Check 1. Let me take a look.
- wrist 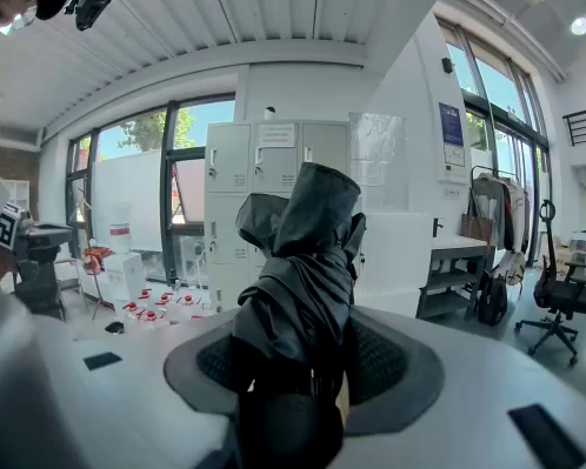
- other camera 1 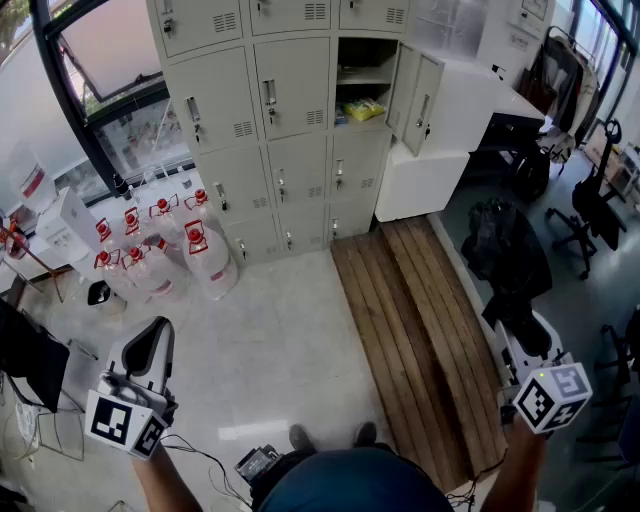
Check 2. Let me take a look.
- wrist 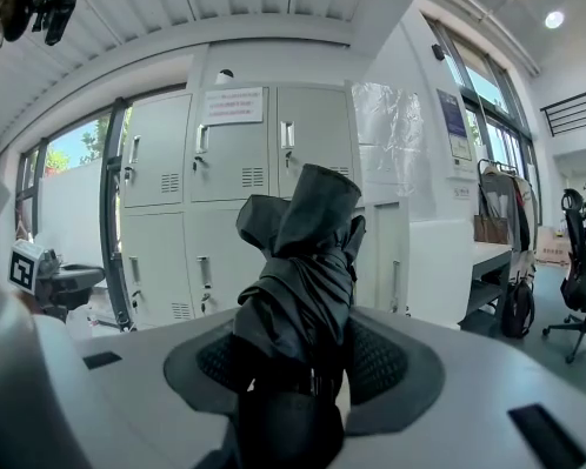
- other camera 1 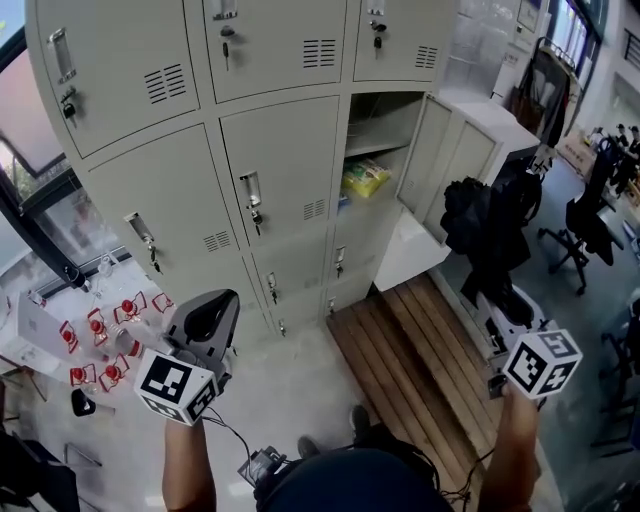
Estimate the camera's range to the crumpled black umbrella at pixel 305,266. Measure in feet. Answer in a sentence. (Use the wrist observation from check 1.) I'd estimate 0.3 ft.
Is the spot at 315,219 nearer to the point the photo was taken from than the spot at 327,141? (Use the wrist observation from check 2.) Yes
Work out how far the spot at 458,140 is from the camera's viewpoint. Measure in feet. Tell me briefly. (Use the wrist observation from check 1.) 4.3 ft.
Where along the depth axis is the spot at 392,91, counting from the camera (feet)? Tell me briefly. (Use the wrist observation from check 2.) Approximately 2.1 ft.
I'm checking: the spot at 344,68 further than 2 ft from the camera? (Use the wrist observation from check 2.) Yes
